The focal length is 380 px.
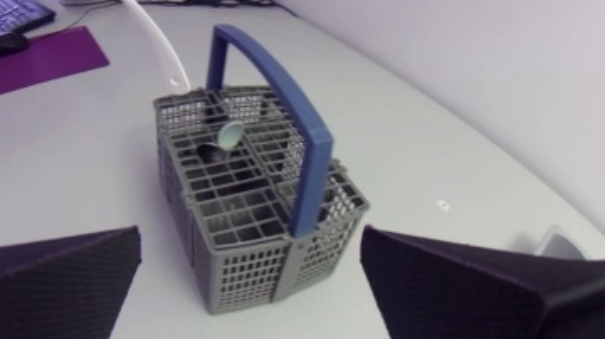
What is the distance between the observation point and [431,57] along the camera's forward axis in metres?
0.77

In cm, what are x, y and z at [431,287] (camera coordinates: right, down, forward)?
(2.7, 2.5, 7.5)

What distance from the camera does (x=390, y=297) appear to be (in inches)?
3.63

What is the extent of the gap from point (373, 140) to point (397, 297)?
0.56 metres

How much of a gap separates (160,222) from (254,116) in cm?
16.6

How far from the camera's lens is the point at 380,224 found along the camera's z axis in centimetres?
49.2

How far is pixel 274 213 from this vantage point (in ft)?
1.01

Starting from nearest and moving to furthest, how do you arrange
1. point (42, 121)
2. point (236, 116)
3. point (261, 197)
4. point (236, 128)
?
point (261, 197), point (236, 128), point (236, 116), point (42, 121)

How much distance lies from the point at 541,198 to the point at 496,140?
6.65 inches

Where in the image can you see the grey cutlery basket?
(239, 198)

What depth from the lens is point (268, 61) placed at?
29.7 centimetres

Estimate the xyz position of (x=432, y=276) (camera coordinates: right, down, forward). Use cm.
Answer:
(2.7, 2.2, 7.4)

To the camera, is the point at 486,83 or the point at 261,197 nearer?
the point at 261,197

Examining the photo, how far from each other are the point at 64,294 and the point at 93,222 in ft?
1.29

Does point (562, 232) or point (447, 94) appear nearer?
point (562, 232)

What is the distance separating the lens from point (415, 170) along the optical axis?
594 millimetres

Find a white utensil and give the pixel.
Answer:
(138,4)

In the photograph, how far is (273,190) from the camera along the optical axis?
327 millimetres

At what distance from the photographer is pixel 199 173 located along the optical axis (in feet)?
1.09
